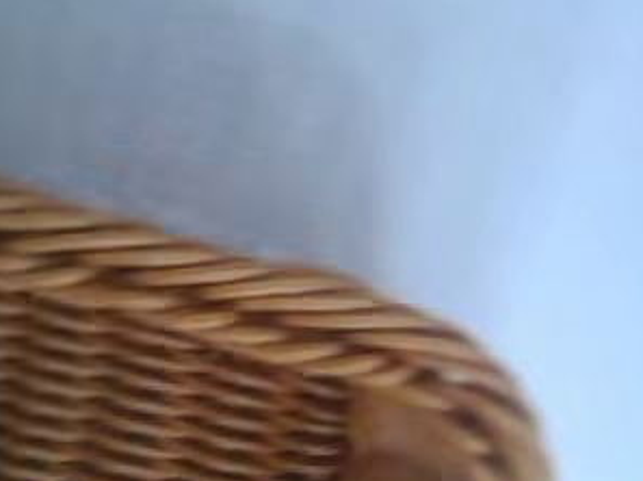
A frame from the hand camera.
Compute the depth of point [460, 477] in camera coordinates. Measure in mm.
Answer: Roughly 221 millimeters.
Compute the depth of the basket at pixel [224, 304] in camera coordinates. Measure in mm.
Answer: Roughly 204 millimeters.
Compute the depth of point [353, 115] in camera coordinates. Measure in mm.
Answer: Roughly 280 millimeters.
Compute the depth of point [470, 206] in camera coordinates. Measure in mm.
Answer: Roughly 282 millimeters.
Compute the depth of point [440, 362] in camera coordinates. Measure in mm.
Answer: Roughly 203 millimeters.
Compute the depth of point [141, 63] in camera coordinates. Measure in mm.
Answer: Roughly 280 millimeters.
